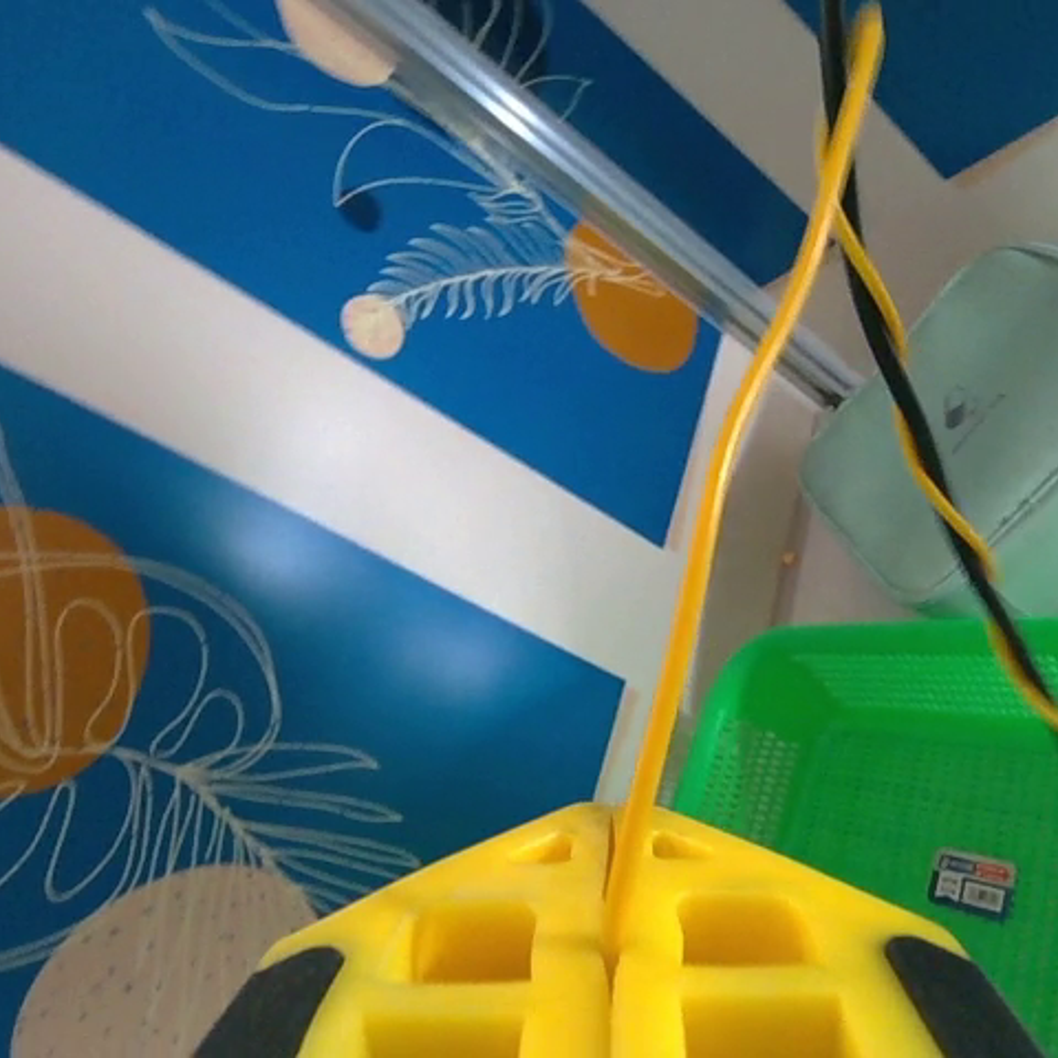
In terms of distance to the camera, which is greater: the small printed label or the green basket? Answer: green basket
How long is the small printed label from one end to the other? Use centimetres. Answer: 4.9
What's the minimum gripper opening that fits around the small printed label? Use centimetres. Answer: 3.3
